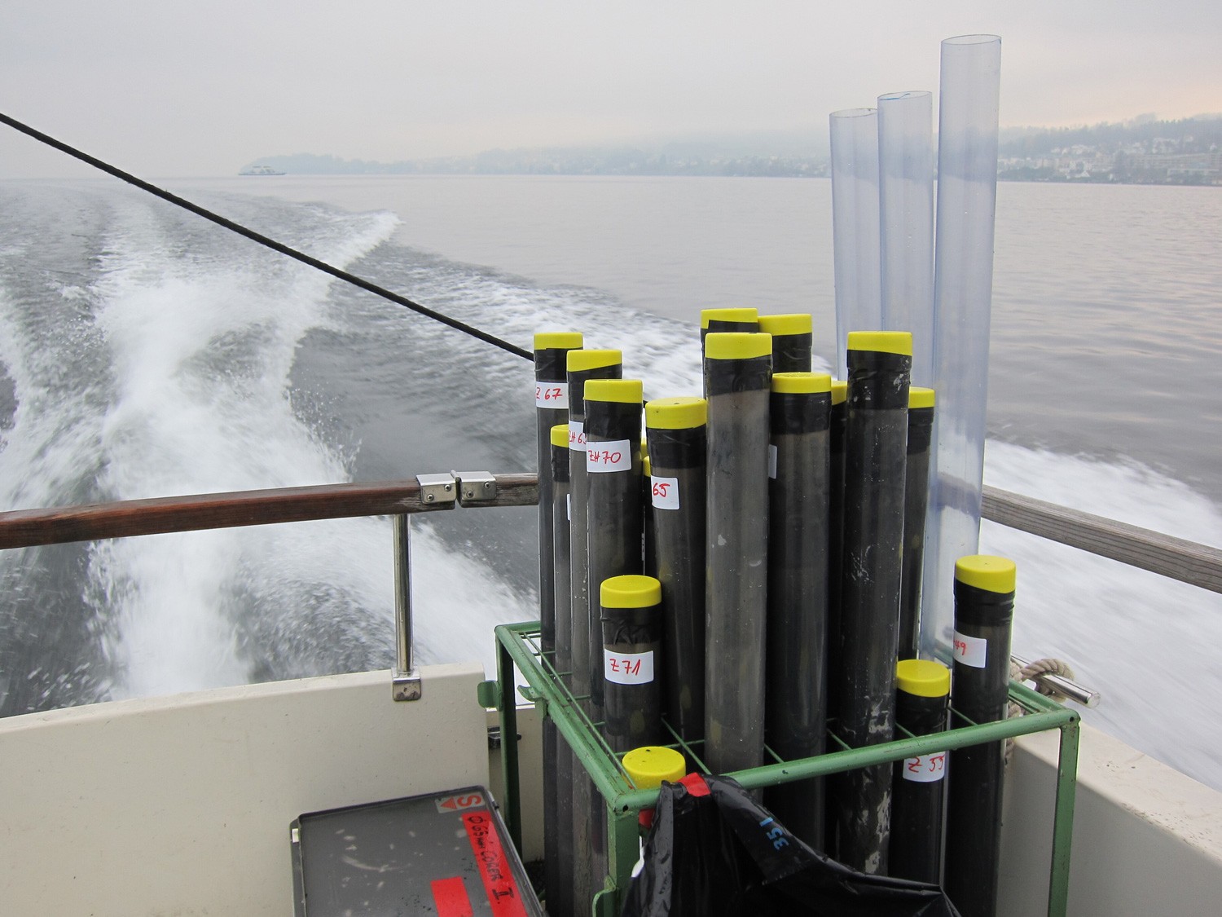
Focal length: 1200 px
The sediment core tube at (870, 581) appears at a camera distance of 1.19 m.
Seen from the camera, the clear plastic tube at (960, 319) lies at a depth of 1.38 m.
Between pixel (731, 390) and the white rope, the greater distance from the camera belongs to the white rope.
The distance separating the sediment core tube at (870, 581) and the clear plastic tube at (960, 319) is roughly 0.37 m.
Checking pixel (919, 301) against pixel (878, 362), the one with less depth is pixel (878, 362).
Measured point to point, the white rope at (1039, 686) and pixel (919, 301) are 0.50 m apart.
The distance from the camera to pixel (842, 526) is 1.21 m.
